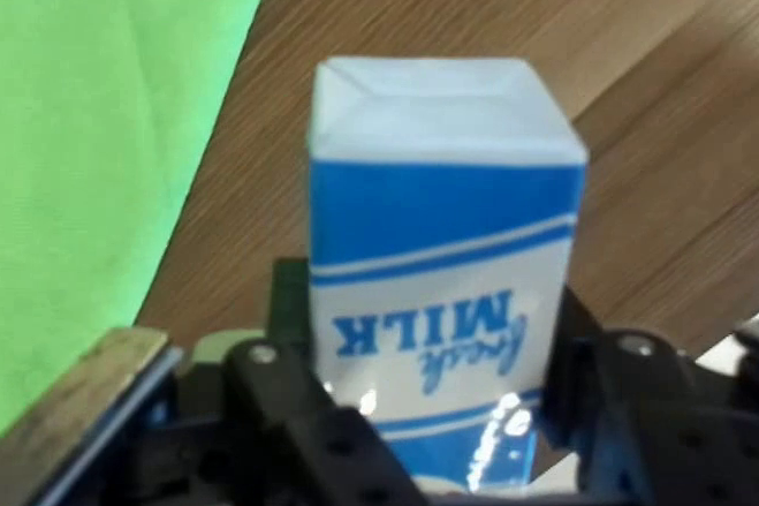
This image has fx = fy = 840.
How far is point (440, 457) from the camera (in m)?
0.144
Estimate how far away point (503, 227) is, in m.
0.124
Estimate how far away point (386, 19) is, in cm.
33.8
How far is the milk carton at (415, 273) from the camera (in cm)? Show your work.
Actual span ≈ 3.9 cm
Edge pixels: (310, 273), (567, 275)
Span in pixels = √((567 - 310)² + (275 - 273)²) = 257 px
Distance from the camera = focal length · actual span / span in pixels = 840 · 3.9 / 257 = 12.7 cm
